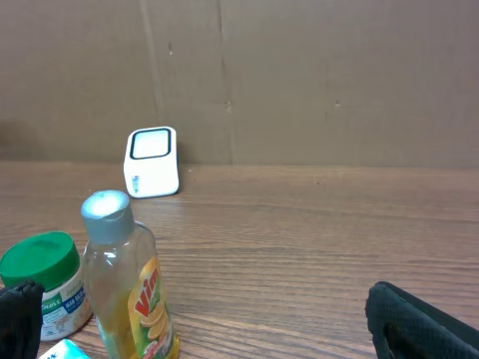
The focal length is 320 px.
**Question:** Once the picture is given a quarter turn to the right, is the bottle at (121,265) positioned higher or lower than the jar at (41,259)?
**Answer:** lower

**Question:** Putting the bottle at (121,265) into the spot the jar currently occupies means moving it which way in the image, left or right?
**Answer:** left

